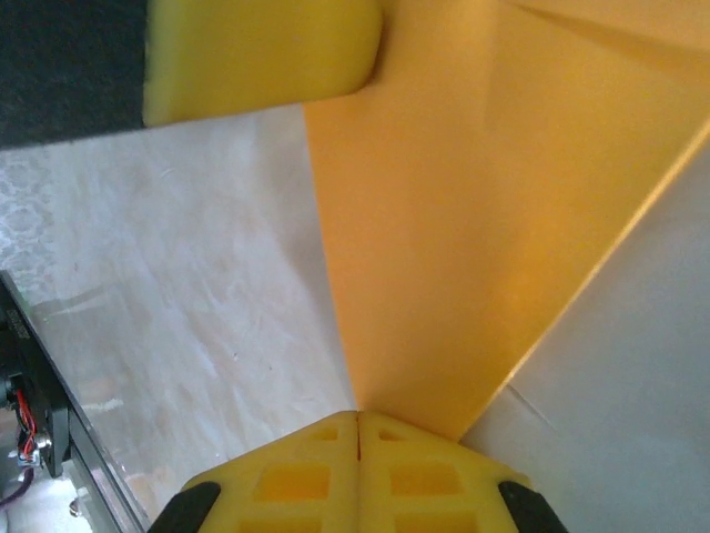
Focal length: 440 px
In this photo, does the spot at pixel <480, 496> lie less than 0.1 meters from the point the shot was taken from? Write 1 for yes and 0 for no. 1
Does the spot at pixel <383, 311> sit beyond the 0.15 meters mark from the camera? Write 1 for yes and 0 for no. 0
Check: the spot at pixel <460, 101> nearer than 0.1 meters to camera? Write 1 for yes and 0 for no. 1
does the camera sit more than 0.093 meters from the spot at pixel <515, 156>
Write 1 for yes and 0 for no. 0
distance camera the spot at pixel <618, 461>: 0.062 meters.
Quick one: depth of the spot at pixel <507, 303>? 0.069 meters.
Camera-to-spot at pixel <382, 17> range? 0.075 meters.
